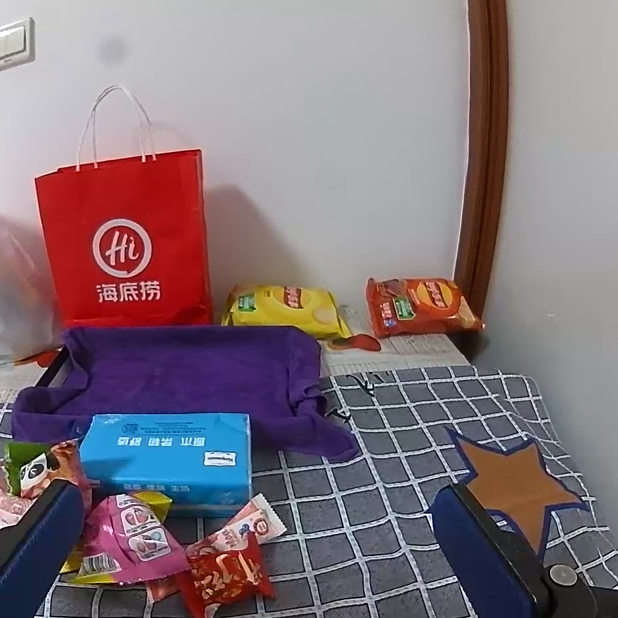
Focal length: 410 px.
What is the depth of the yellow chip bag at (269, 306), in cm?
62.4
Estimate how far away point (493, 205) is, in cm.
58.9
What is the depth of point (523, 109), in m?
0.46
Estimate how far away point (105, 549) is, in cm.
26.4
